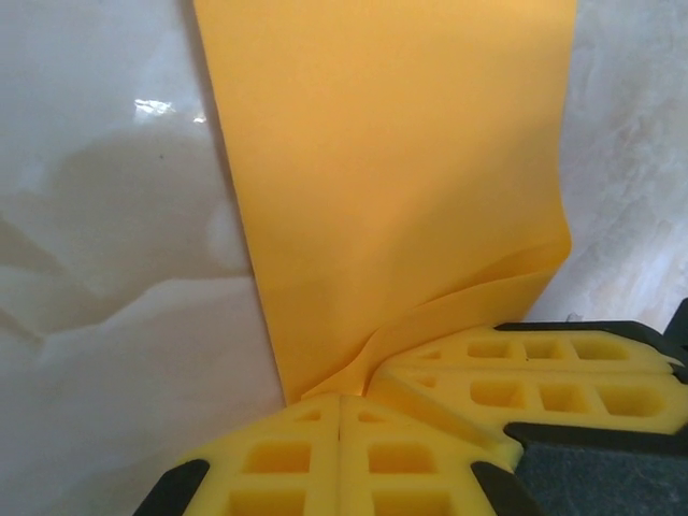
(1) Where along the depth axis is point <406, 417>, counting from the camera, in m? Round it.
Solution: 0.08
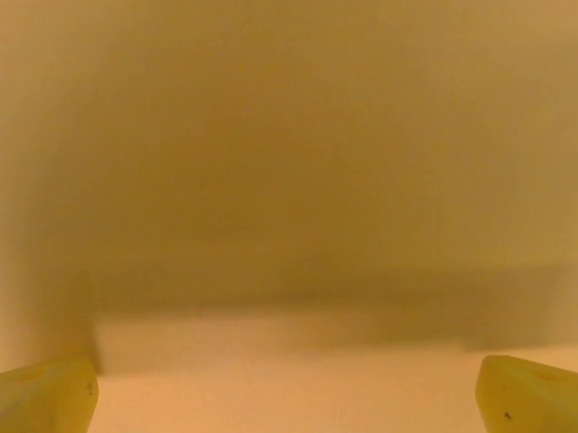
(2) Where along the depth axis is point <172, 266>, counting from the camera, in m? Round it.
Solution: 0.09
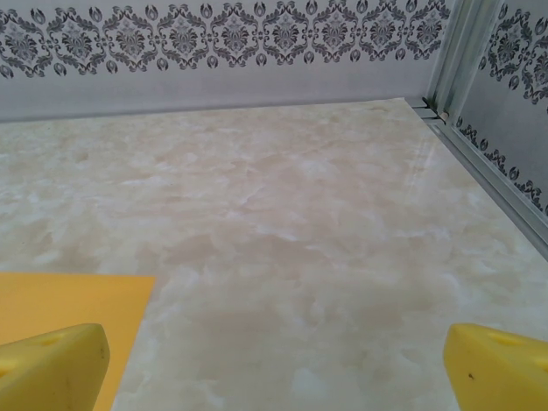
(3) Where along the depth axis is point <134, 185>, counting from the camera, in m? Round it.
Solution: 0.29
